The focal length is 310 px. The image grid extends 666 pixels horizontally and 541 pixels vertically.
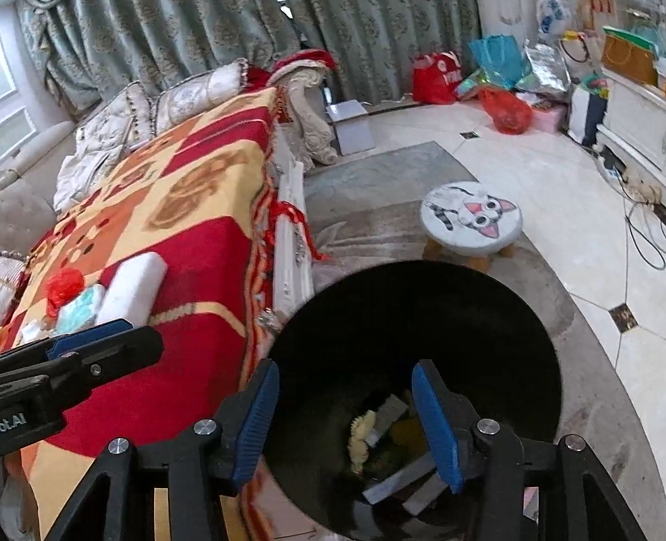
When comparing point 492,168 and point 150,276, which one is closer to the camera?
point 150,276

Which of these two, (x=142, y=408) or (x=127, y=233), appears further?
(x=127, y=233)

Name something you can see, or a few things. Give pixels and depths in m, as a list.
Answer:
- bin [509, 297]: 0.191 m

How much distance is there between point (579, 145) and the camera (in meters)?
1.107

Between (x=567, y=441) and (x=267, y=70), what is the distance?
1978mm

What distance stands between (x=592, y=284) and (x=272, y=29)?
1.960m

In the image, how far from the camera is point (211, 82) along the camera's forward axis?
135.6 cm

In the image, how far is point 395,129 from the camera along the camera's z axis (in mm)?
1541

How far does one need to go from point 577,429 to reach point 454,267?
1.910ft

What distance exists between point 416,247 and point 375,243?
0.425 ft

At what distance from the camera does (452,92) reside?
165.9 centimetres

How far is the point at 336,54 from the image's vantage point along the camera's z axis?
65.87 inches

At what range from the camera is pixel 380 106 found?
73.94 inches

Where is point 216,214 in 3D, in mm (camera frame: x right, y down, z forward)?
(-141, -69, 351)

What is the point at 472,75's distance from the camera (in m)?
1.482

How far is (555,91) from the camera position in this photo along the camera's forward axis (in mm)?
1113

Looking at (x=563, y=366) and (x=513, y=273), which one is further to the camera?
(x=513, y=273)

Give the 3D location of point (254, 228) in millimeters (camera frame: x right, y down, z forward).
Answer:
(-105, -57, 403)
